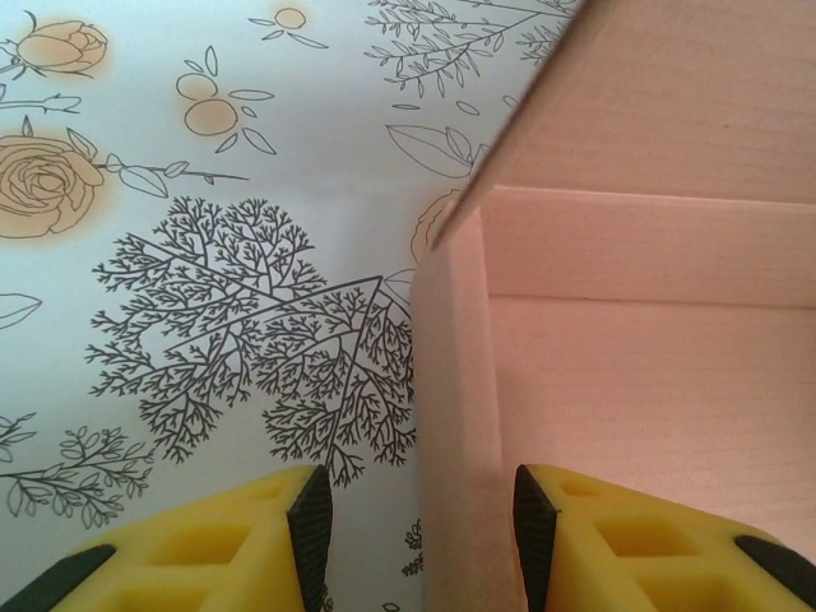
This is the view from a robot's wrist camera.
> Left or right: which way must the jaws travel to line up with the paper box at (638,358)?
Right, as far as I can tell.
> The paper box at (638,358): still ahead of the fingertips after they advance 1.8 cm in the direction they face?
Yes.
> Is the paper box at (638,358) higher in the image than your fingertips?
Yes.
